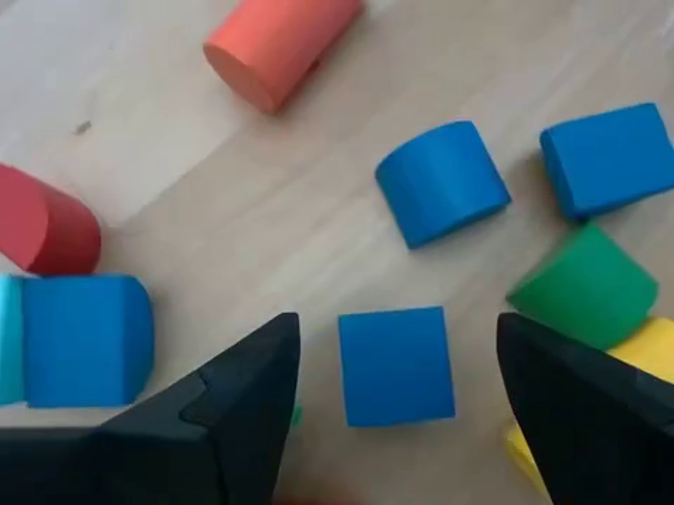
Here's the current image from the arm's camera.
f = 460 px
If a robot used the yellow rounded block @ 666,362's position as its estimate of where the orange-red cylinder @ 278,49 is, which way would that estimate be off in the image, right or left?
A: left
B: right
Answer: B
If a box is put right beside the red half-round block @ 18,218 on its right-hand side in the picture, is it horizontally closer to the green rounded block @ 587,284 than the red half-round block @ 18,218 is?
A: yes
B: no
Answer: A
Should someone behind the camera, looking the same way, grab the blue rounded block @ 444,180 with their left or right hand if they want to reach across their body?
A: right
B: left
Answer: B
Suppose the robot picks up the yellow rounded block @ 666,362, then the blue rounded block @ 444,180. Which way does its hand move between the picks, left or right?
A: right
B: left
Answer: B
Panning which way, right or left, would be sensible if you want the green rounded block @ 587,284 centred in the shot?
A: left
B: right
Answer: B
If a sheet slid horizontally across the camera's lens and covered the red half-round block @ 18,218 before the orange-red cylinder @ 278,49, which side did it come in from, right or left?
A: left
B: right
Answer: A
